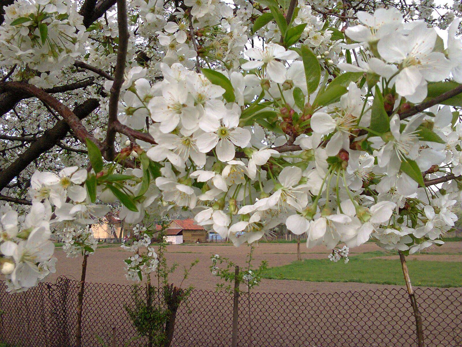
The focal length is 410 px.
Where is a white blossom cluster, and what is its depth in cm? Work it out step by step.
Location: (77, 241)
Endpoints: (56, 234), (97, 246)
Size in the image = √((97 − 56)² + (246 − 234)²) = 43 px
Real size ≈ 11.0 cm
Depth = focal length × real size / size in the image = 410 × 11.0 / 43 = 104.9 cm
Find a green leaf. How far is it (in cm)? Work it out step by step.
Location: (311, 69)
Endpoints: (306, 46), (314, 90)
Size in the image = √((314 − 306)² + (90 − 46)²) = 45 px
Real size ≈ 5.0 cm
Depth = focal length × real size / size in the image = 410 × 5.0 / 45 = 45.6 cm
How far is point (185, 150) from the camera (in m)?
0.450
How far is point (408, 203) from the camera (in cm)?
57.4
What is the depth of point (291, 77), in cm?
47.8
